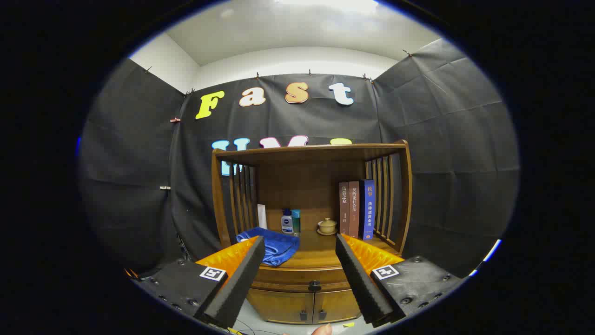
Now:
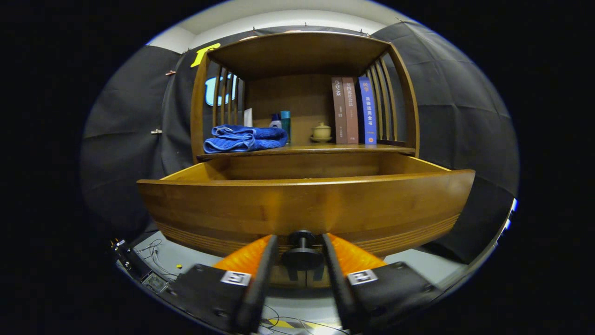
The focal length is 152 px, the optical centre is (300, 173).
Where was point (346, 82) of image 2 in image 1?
[352, 187]
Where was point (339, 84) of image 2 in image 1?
[346, 190]
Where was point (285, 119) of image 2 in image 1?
[296, 218]
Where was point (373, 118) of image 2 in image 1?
[372, 217]
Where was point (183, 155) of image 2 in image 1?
[193, 214]
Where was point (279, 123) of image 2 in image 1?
[290, 218]
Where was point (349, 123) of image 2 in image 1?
[351, 226]
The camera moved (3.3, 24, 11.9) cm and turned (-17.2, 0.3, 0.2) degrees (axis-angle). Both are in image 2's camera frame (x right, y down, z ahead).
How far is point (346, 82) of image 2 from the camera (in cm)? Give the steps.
In image 1: (352, 187)
Lens distortion: too large to triangulate
Depth: about 39.9 cm
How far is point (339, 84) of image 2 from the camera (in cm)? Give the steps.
In image 1: (346, 190)
Lens distortion: too large to triangulate
Depth: about 40.5 cm
